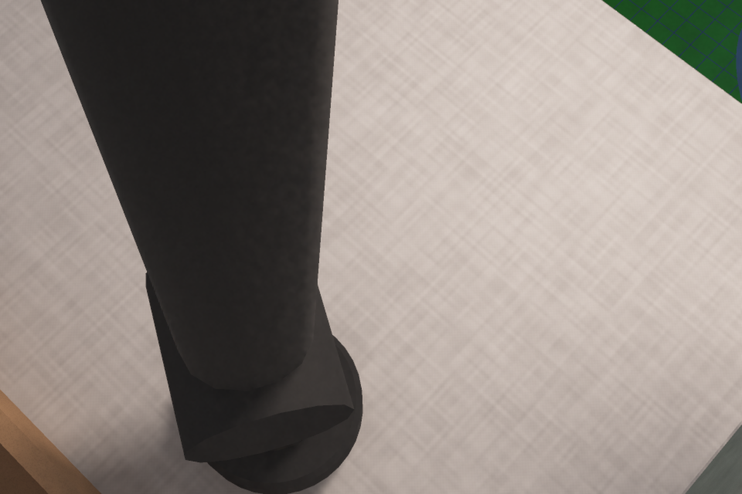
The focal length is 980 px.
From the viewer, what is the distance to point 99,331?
70.1 cm

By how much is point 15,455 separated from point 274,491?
16.3cm

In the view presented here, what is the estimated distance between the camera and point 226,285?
1.075 ft

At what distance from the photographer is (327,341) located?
0.50 meters

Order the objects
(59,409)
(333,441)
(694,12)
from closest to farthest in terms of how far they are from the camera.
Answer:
(333,441) < (59,409) < (694,12)

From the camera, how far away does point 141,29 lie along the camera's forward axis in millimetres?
192

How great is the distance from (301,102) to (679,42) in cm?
154.3

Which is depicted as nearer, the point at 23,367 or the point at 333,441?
the point at 333,441

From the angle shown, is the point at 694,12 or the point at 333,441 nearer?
the point at 333,441

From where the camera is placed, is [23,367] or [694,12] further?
[694,12]

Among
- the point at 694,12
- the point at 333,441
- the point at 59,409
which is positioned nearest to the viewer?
the point at 333,441

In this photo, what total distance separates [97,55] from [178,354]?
11.74 inches

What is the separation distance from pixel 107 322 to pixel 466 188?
0.925 feet

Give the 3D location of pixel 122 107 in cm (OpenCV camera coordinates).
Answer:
(-5.7, -3.2, 22.6)

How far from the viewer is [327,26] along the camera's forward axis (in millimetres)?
229

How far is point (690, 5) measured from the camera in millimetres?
1679

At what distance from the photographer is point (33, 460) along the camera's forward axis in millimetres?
595

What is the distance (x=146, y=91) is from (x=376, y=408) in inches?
19.31

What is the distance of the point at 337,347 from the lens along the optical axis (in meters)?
0.66

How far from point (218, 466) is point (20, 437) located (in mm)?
124

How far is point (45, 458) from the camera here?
59.5 cm

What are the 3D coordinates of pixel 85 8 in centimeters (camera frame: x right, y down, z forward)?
(-5.6, -4.7, 19.2)

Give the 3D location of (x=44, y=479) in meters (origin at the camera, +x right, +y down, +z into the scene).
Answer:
(-0.197, 0.141, 0.591)
